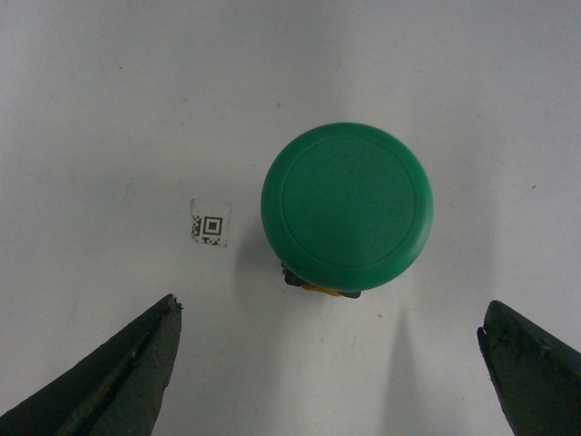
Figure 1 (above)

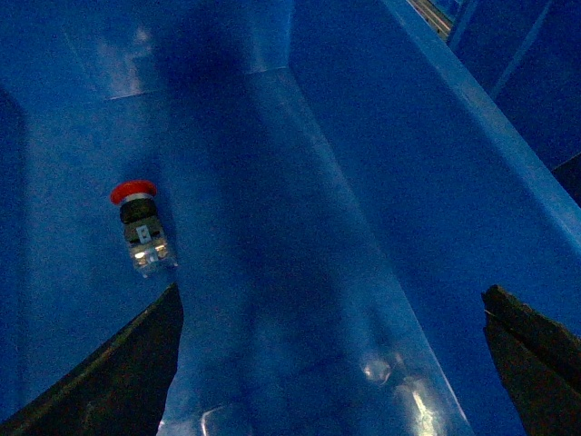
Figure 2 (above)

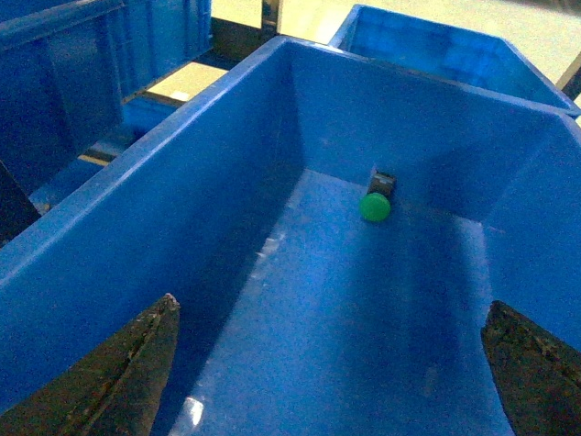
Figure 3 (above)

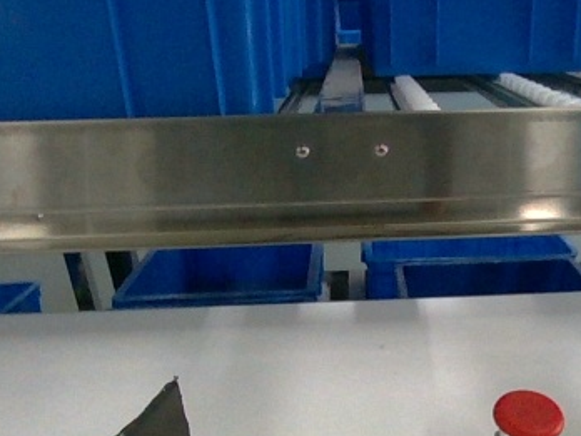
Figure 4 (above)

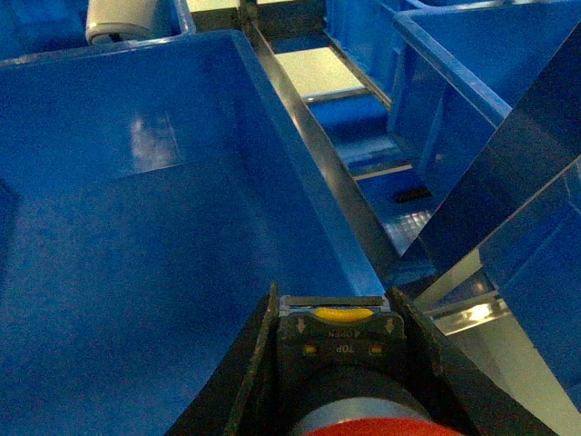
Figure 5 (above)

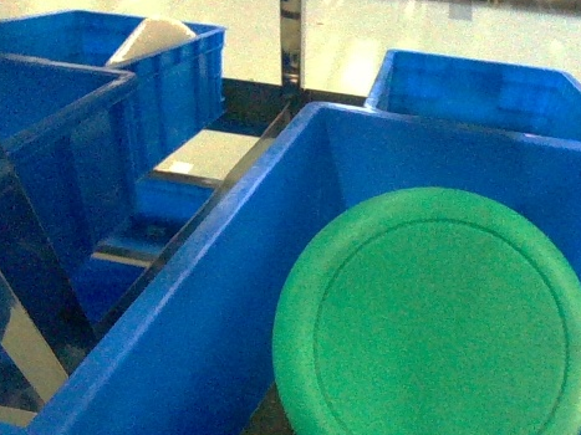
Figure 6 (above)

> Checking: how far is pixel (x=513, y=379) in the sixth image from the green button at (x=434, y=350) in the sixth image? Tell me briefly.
Just about 1.1 centimetres.
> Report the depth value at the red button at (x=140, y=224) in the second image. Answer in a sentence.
The camera is 30.1 centimetres from the red button at (x=140, y=224) in the second image.
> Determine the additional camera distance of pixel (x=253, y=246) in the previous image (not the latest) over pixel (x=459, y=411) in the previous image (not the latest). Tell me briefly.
By about 37.3 centimetres.
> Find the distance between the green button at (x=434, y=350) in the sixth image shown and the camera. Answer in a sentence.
I'd say 6.3 centimetres.
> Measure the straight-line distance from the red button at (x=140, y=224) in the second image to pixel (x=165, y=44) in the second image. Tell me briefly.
Close to 20.8 centimetres.
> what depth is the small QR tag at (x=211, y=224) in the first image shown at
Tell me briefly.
15.7 centimetres, roughly.
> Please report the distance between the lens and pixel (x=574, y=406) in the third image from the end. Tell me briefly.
About 43.9 centimetres.
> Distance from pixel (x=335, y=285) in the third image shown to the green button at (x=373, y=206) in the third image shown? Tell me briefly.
Best guess: 11.8 centimetres.
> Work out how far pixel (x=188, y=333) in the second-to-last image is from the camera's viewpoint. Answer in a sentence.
Pixel (x=188, y=333) in the second-to-last image sits about 37.0 centimetres away.
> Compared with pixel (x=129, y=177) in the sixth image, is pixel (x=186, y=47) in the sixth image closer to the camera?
no
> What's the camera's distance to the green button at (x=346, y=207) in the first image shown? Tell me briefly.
About 8.5 centimetres from the camera.
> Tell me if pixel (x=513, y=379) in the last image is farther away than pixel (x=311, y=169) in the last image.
no
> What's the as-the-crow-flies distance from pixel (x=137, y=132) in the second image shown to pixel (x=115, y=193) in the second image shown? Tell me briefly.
11.2 centimetres
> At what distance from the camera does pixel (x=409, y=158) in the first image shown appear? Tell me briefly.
Maybe 8.8 centimetres.
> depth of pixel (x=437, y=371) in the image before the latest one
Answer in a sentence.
That's 6.8 centimetres.
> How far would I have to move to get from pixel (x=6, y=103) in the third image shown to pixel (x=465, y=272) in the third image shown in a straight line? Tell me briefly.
roughly 51.9 centimetres
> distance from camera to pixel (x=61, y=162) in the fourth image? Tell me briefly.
Depth: 51.6 centimetres.
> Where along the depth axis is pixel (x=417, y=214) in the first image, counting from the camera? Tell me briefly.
8.5 centimetres from the camera.
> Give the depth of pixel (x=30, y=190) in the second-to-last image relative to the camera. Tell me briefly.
47.7 centimetres.
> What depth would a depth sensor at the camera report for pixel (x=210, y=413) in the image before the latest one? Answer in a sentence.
The camera is 6.1 centimetres from pixel (x=210, y=413) in the image before the latest one.
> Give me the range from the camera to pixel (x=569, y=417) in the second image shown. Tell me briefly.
Depth: 7.4 centimetres.
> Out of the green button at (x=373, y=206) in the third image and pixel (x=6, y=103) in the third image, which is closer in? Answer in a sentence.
Pretty sure it's pixel (x=6, y=103) in the third image.
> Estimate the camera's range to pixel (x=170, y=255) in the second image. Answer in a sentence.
The depth is 30.2 centimetres.
